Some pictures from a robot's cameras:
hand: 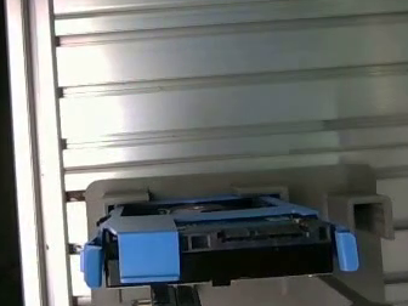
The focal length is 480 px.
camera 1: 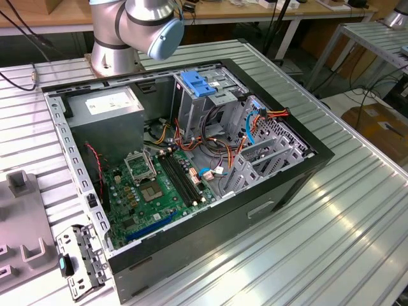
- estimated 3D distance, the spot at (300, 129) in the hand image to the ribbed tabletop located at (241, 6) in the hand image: 10.5cm.
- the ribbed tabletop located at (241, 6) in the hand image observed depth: 37.2cm.
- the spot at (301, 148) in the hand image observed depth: 38.1cm.
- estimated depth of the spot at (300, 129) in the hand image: 38.0cm.
